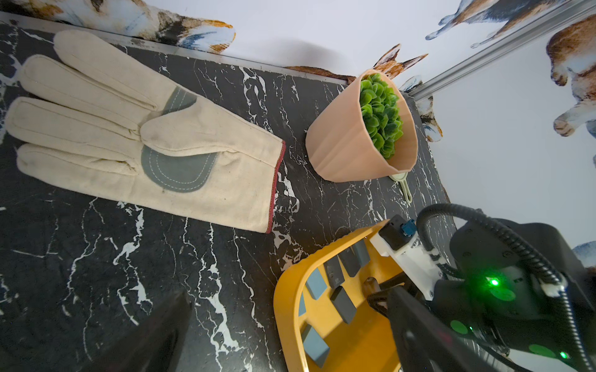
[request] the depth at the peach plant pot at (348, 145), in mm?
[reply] 255 millimetres
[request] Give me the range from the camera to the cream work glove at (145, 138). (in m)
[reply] 0.204 metres
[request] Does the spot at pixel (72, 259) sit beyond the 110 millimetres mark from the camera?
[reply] yes
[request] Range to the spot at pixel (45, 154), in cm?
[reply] 16.3 centimetres
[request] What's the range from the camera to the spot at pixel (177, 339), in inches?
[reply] 3.2 inches
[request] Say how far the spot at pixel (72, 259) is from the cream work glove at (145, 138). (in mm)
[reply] 110 millimetres
